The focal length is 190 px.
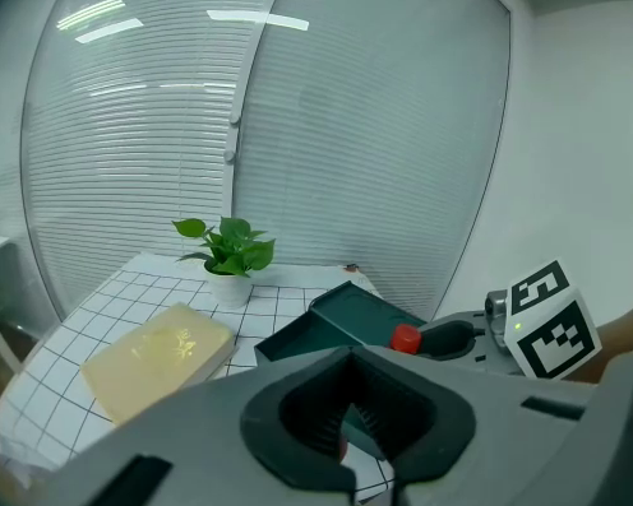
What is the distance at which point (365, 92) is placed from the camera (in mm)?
507

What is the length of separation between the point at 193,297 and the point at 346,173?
0.57 m

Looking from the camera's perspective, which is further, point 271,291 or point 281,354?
point 271,291

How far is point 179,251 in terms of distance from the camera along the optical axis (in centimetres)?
62.2

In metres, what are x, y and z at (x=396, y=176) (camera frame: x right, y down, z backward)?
(0.287, -0.286, -0.641)

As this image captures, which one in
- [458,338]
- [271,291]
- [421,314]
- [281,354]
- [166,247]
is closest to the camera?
[458,338]

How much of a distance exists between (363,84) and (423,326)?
70.5 centimetres

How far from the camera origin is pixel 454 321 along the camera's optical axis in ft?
0.60

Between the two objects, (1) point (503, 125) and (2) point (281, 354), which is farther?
(1) point (503, 125)

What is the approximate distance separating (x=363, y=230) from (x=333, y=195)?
0.574ft

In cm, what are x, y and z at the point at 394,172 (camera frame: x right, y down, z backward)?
(28.0, -29.8, -63.5)

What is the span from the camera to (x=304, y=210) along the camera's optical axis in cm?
64.6

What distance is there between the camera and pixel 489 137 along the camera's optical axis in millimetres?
609

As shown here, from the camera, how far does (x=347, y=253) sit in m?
0.74

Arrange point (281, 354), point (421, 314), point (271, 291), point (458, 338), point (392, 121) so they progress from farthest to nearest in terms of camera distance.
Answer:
point (421, 314) → point (392, 121) → point (271, 291) → point (281, 354) → point (458, 338)

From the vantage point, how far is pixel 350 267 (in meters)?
0.72

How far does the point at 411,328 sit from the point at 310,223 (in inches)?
20.71

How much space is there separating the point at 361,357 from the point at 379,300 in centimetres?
34.3

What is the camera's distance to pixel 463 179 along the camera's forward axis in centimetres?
68.4

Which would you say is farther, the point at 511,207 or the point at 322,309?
the point at 511,207

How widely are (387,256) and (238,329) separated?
629 mm

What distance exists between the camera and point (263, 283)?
542 mm

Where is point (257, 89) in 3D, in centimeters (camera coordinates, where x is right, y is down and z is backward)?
(-19.1, -47.9, -46.9)
